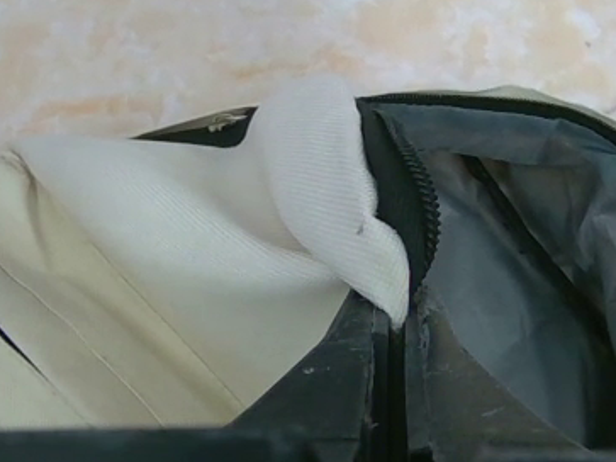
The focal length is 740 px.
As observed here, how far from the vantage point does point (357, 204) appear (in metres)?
0.150

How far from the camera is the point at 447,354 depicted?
0.102m

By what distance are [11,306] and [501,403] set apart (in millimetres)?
316

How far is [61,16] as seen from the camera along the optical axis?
462mm

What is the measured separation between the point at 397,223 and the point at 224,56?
321 mm

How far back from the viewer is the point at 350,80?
437 millimetres

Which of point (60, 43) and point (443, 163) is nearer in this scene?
point (443, 163)

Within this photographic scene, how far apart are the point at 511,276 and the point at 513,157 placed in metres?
0.085

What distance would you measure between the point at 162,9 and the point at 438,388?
41.4 centimetres

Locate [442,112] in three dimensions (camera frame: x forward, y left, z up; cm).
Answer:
(30.5, -5.7, 5.0)

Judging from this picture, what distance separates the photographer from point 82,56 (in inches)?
17.80

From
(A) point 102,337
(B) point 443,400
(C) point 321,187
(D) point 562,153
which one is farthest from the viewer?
(A) point 102,337

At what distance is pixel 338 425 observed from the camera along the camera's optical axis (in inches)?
3.13

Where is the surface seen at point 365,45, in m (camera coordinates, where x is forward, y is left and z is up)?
(0.443, -0.036, 0.113)

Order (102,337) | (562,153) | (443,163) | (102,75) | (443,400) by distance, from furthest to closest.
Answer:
(102,75) → (443,163) → (102,337) → (562,153) → (443,400)

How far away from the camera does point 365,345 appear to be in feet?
0.348

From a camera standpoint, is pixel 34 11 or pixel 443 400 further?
pixel 34 11

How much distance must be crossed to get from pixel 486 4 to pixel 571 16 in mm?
54

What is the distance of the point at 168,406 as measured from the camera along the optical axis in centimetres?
34.4

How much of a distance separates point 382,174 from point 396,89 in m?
0.285

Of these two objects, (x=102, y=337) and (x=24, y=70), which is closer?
(x=102, y=337)

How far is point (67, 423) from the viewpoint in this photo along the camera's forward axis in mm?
360

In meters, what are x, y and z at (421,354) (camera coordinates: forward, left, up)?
(0.102, -0.016, -0.017)
